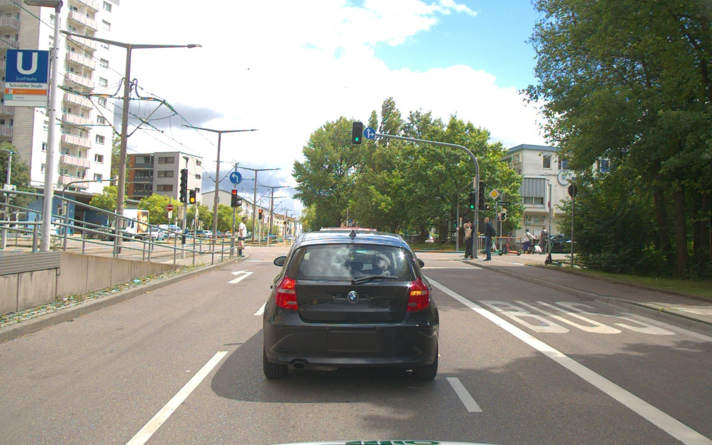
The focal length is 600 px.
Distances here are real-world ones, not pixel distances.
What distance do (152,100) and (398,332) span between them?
86.3 feet

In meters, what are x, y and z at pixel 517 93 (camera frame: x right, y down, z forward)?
(4.34, -3.33, 16.66)

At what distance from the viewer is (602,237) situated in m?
21.5

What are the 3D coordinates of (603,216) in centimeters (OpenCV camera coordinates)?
(833, -10, 2066)

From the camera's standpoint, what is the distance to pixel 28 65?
9939 mm

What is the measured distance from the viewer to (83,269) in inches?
432

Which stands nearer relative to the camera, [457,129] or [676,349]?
[676,349]

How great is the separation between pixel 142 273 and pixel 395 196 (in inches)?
2081

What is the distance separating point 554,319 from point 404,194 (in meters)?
53.5

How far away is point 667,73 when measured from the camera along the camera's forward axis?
14.2 metres

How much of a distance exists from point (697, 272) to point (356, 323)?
57.0 ft

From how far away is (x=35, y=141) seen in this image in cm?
7875

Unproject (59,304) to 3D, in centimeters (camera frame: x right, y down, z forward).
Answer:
(-498, 134, 986)

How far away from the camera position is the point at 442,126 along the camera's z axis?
240ft

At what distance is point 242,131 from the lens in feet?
173

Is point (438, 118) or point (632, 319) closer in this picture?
point (632, 319)

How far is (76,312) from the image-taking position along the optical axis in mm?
9338

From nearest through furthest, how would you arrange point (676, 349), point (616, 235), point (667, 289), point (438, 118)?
1. point (676, 349)
2. point (667, 289)
3. point (616, 235)
4. point (438, 118)

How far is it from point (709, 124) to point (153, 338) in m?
12.0

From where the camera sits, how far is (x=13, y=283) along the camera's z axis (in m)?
8.63

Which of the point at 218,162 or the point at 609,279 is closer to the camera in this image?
the point at 609,279

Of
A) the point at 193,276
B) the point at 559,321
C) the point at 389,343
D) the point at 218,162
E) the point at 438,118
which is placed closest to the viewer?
the point at 389,343

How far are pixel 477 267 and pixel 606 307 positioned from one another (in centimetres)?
1140
